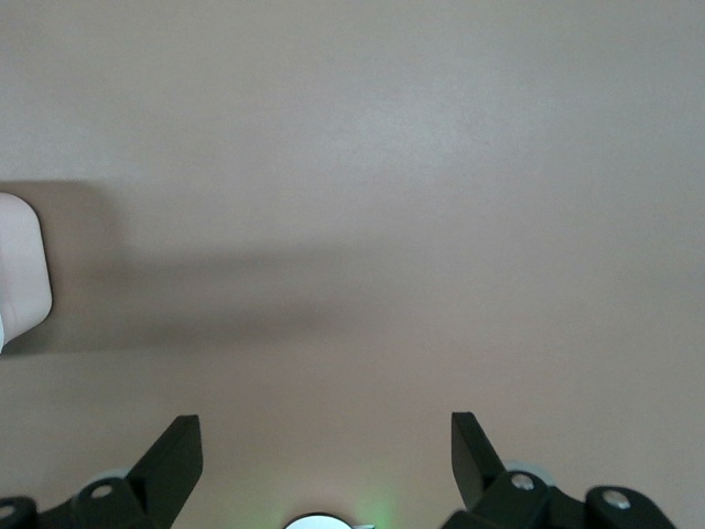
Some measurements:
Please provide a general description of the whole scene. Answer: A plain, pale greyish-beige surface fills most of the view, with a white, rounded object partly visible at the left edge and a soft shadow beside it. Two black gripper fingers extend from the lower corners, and part of a white, curved object appears between them at the bottom edge, near a faint greenish glow.
Do you think the point at (x=22, y=265) or the point at (x=13, y=387) is closer to the camera? Reply in plain English. Answer: Of the point at (x=22, y=265) and the point at (x=13, y=387), the lower depth value goes to the point at (x=22, y=265).
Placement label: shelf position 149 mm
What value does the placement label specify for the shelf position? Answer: 149 mm
Give the 3D distance separating the point at (x=100, y=161) and the point at (x=13, y=387). No need to be exact. Reply in plain English. Answer: The point at (x=13, y=387) lies at a distance from the point at (x=100, y=161) of about 0.38 m.
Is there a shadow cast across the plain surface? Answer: Yes, a soft shadow falls across the surface.
I'd like to know the distance between the point at (x=261, y=427) and the point at (x=22, y=265). No need to be exact. Reply in plain English. Answer: The real-world distance between the point at (x=261, y=427) and the point at (x=22, y=265) is approximately 0.40 m.
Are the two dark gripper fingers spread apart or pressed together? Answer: Spread apart
